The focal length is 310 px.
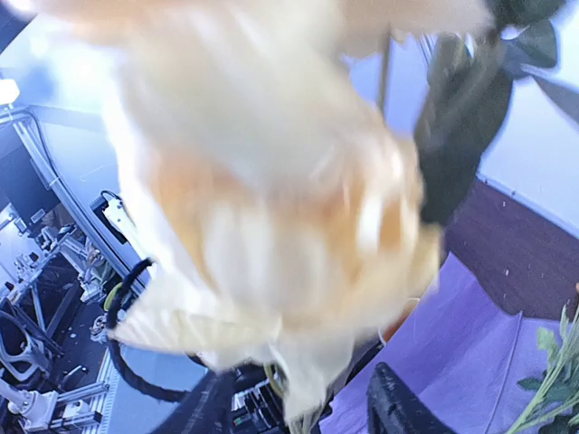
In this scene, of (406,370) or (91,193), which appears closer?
(406,370)

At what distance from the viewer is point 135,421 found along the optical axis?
1.818 ft

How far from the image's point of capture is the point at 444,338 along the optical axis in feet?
1.199

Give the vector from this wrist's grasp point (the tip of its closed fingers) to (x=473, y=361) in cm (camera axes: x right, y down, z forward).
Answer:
(27.5, 17.1, 28.8)

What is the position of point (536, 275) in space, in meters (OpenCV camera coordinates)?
(0.442, 0.110, 0.433)

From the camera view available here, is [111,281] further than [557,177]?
Yes

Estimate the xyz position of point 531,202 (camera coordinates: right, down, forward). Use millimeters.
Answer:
(554, -28, 568)

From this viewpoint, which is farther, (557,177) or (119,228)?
(557,177)

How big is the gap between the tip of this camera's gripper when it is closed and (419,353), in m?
0.334

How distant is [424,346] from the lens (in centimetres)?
35.3

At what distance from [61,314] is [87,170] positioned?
350.6cm

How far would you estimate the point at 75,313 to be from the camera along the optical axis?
3.100 m

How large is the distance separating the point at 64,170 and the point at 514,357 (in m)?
1.021

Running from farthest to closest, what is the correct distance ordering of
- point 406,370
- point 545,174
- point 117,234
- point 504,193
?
point 504,193 > point 545,174 > point 117,234 > point 406,370

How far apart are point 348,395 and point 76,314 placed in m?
4.051

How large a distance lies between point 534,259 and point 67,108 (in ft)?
3.523

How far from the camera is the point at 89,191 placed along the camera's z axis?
674mm

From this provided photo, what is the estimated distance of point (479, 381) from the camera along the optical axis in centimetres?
35.1

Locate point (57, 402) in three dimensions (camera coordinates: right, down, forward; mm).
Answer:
(-789, 626, 674)

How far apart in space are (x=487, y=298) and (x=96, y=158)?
0.870 metres

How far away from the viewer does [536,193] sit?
1.797ft

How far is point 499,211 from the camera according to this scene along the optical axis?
0.605 metres

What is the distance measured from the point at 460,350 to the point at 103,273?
1.012 metres

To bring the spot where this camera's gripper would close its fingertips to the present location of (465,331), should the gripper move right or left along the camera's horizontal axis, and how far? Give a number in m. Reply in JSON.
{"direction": "right", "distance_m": 0.253}

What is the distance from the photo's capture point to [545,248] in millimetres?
461

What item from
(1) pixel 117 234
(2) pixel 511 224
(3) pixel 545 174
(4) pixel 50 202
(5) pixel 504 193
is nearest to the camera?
(1) pixel 117 234

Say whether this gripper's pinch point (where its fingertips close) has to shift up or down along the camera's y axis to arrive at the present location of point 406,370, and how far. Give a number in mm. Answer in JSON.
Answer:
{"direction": "down", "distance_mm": 152}
